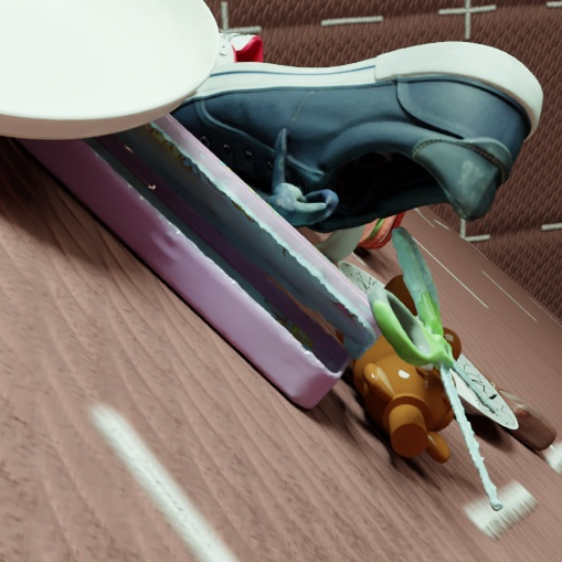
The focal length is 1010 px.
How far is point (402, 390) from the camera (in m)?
0.539
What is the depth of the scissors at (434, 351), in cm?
52.9
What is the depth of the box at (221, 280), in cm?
52.5
